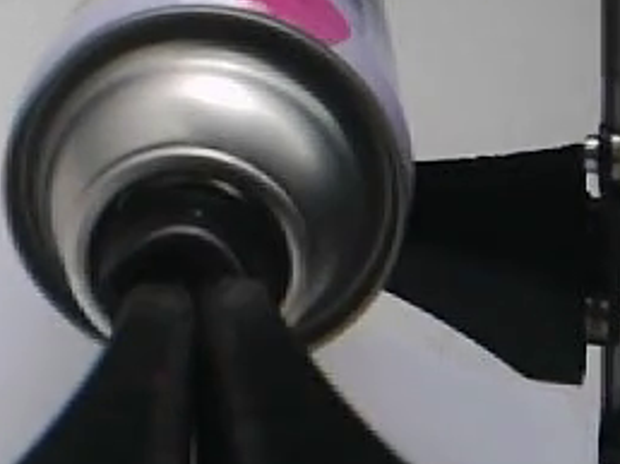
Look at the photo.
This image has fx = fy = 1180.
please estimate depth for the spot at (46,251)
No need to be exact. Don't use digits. sixteen centimetres
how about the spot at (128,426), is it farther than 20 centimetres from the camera no
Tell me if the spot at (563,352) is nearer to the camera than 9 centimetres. no
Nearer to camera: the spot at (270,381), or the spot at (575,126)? the spot at (270,381)
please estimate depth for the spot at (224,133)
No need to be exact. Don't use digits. fourteen centimetres
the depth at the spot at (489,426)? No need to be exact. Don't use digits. thirty-three centimetres
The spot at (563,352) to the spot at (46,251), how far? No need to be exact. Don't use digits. ten centimetres
